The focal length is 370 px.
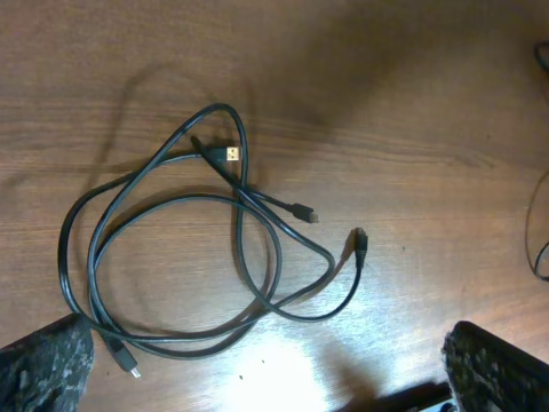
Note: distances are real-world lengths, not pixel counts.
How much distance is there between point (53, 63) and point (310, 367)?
1.272 ft

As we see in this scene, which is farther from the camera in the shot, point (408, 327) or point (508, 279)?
point (508, 279)

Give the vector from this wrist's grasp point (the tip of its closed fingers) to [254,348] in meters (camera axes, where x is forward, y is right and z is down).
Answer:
(0.292, -0.021, 0.115)

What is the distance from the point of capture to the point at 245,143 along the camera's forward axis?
35.5 cm

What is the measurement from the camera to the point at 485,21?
0.510 metres

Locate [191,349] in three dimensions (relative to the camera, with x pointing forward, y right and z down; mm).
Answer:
(356, -80, 138)

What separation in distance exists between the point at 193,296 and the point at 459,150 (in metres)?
0.399

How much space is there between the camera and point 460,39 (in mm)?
489

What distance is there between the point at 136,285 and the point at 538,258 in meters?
0.643

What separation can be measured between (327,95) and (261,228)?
16.1 cm

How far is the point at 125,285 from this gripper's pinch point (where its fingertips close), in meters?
0.265

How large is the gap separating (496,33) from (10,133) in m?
0.604

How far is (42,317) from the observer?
297 millimetres

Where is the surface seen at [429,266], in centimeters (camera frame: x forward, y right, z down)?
(49.8, 20.9, 8.1)

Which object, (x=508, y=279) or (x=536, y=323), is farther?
(x=536, y=323)

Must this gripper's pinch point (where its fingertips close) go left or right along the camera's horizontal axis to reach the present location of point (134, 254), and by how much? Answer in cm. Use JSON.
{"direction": "left", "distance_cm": 12.2}

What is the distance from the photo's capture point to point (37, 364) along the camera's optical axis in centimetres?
7.2

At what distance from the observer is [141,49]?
1.030 ft

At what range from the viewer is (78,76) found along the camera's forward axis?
0.295m

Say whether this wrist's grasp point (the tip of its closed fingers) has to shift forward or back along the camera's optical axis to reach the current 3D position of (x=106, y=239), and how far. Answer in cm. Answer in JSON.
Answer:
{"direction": "forward", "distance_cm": 21.7}

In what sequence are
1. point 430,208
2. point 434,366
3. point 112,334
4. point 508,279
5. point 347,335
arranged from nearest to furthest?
point 112,334, point 347,335, point 430,208, point 434,366, point 508,279

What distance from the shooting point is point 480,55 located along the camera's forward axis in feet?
1.677

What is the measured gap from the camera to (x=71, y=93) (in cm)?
29.4

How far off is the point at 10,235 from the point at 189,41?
0.216 metres

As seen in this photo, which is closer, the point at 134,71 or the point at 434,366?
the point at 134,71

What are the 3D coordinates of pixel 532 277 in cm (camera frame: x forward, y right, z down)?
(61.8, 43.6, 12.1)

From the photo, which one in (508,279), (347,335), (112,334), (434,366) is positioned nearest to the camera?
(112,334)
